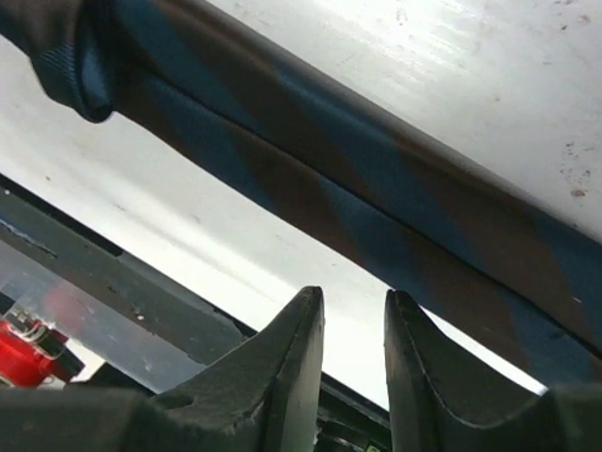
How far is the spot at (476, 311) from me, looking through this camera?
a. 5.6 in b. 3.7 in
a.
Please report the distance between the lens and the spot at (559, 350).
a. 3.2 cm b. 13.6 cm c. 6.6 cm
b.
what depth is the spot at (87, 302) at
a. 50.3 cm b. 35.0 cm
a.
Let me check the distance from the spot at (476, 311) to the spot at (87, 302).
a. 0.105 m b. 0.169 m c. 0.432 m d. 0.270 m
c.
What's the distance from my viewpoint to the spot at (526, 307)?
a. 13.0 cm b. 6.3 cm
a.
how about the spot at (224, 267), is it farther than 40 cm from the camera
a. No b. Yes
a.
